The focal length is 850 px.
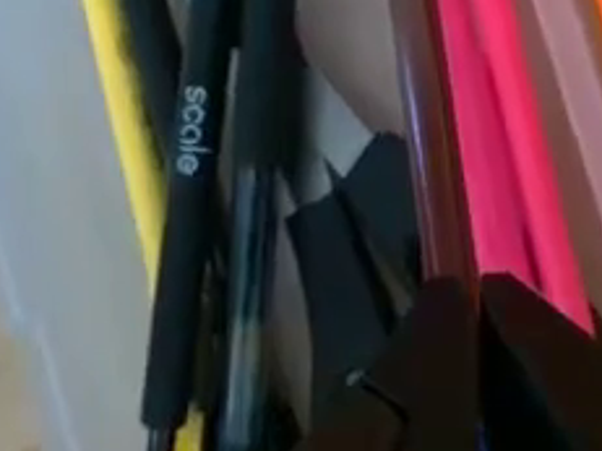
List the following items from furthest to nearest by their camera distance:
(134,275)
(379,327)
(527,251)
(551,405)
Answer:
(134,275) > (379,327) > (527,251) > (551,405)

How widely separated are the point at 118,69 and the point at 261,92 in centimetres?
3.7

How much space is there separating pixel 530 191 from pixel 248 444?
8.0cm

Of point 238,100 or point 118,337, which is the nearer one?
point 238,100

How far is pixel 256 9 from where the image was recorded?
0.564ft

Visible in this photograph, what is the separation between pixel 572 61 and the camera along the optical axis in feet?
0.491

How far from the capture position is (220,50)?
0.573 feet

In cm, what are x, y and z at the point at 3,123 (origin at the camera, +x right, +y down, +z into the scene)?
(-8.1, -2.9, 24.1)

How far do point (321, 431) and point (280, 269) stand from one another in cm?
11.5

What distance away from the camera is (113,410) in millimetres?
230

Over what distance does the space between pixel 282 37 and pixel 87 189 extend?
0.079 metres

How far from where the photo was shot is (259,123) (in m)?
0.174

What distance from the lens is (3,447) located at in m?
0.253

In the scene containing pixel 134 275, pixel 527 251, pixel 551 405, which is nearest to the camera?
pixel 551 405

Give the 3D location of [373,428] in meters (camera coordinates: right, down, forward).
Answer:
(0.006, 0.016, 0.068)

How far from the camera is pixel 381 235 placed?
0.572 feet

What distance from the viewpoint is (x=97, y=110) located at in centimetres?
22.1

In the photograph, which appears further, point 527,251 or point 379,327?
point 379,327

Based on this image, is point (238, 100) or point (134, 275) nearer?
point (238, 100)

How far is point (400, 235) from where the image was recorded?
17.2 cm

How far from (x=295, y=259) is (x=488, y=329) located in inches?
3.77

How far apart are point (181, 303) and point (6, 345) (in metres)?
0.094

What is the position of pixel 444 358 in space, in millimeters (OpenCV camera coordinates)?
(14, 13, 81)
